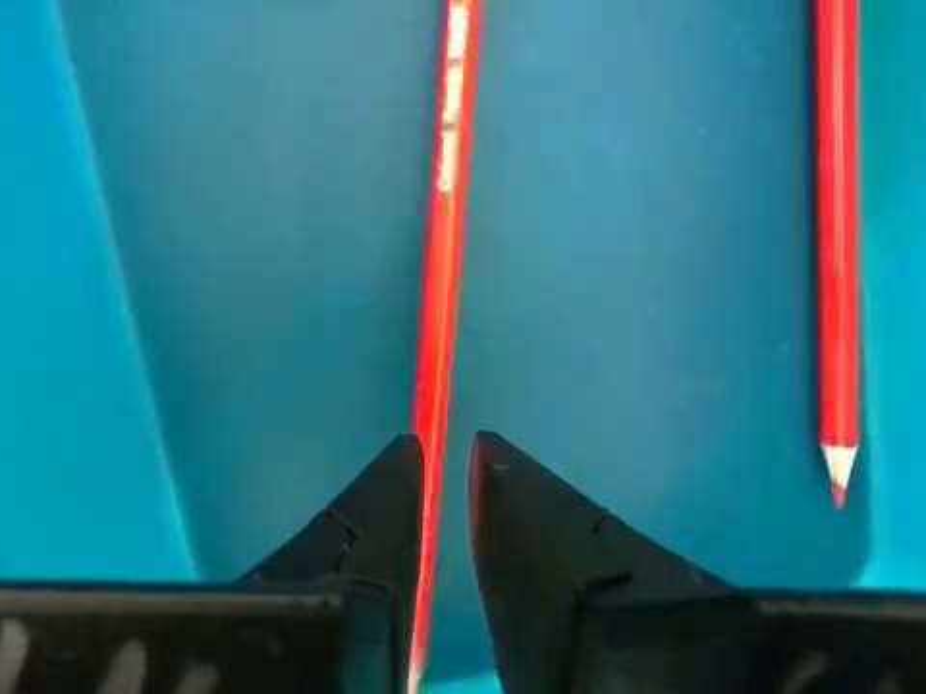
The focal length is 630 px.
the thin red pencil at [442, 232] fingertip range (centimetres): 4.9
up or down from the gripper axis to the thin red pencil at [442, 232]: up
